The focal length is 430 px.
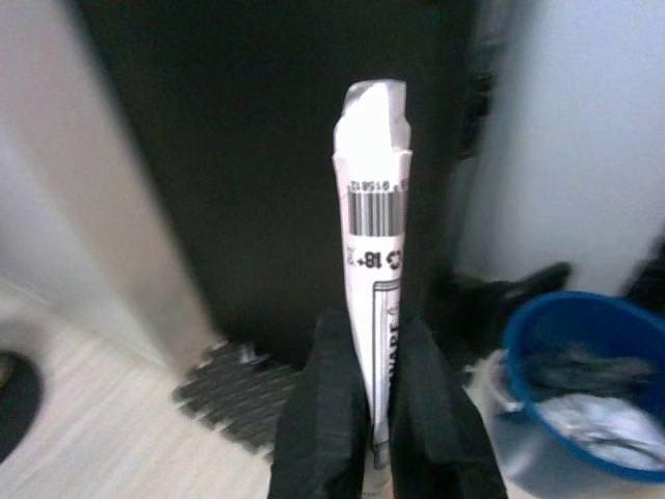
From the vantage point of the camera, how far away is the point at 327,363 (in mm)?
76

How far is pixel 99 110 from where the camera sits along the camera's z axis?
590 mm

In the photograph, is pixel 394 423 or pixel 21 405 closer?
pixel 394 423

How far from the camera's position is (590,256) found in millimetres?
884

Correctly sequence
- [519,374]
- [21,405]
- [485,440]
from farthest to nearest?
[21,405] → [519,374] → [485,440]

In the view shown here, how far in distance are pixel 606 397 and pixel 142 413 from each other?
2.908 feet

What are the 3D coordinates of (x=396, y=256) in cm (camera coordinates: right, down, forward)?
(1.1, 0.1, 7.8)

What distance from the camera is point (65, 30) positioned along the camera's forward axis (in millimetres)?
522

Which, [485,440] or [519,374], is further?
[519,374]

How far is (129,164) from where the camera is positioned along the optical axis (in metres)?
0.67

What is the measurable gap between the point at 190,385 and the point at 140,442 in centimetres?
14.2

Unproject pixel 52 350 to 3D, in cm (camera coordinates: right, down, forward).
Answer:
(-67.5, 24.3, 100.8)

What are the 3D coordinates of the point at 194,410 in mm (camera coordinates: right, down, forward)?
(-300, 343, 902)

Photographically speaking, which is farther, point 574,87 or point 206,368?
point 206,368

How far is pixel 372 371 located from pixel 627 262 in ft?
3.19

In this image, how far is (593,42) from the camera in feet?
2.08

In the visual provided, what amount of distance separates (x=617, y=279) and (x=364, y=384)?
1.00 meters

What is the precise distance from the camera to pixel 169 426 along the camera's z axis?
88.3cm

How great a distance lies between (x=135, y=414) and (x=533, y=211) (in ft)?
3.09

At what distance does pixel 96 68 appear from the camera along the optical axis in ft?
1.88

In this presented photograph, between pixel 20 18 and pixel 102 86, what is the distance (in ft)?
0.39

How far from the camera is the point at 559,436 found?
607mm

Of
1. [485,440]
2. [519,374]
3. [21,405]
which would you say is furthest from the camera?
[21,405]
